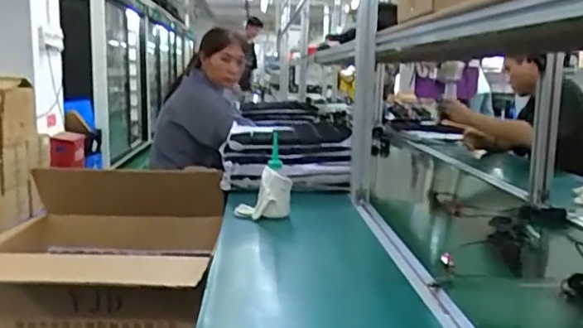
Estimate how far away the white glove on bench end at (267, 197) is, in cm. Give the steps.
Endpoints: (234, 209), (290, 209)
Real size ≈ 11.9 cm
Apparent size = 290 - 234 = 56 px
Focal length ≈ 580 px
Depth = focal length · real size / apparent size = 580 · 11.9 / 56 = 123.2 cm
